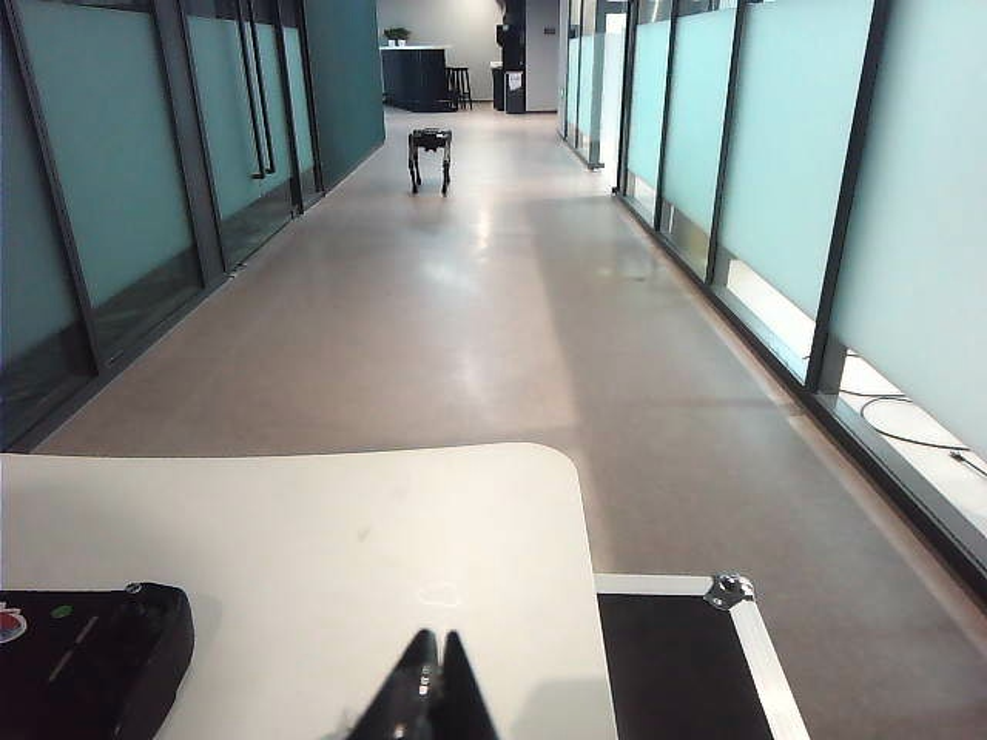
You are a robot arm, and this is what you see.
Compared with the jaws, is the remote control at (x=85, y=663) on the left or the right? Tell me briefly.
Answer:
Confirmed: left.
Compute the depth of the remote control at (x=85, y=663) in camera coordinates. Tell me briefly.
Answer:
Approximately 358mm.
